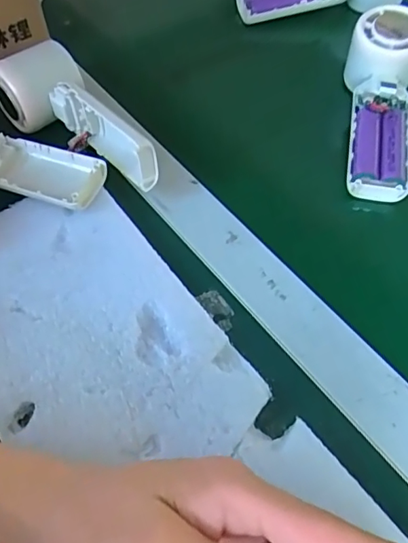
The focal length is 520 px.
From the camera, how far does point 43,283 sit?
1.055ft

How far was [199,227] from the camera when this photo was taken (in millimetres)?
359

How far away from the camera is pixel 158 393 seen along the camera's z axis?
11.13 inches

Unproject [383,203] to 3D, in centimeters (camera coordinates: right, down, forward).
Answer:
(13.0, -4.9, 37.6)

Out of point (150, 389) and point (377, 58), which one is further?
point (377, 58)

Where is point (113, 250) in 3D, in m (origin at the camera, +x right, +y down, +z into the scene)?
(-0.058, -0.013, 0.331)

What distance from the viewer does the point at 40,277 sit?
0.32 meters

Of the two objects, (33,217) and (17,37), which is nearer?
(33,217)

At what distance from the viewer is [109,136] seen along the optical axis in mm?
390

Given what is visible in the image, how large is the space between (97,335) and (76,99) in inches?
6.95

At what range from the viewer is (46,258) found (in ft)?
1.08

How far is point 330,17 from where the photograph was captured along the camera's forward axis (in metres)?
0.52

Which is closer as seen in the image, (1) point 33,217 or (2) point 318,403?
(2) point 318,403

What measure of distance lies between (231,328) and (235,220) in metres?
0.08

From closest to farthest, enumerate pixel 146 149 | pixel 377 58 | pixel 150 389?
pixel 150 389 → pixel 146 149 → pixel 377 58

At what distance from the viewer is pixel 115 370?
0.955 ft

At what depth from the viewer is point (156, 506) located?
0.18 m

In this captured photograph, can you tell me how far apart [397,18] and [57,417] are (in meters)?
0.39

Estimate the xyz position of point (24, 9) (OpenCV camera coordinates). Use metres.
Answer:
(-0.148, -0.216, 0.416)

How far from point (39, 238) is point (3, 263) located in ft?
0.09

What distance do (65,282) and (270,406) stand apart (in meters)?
0.14

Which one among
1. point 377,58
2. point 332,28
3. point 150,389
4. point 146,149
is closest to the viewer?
point 150,389

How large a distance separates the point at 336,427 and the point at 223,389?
64 millimetres
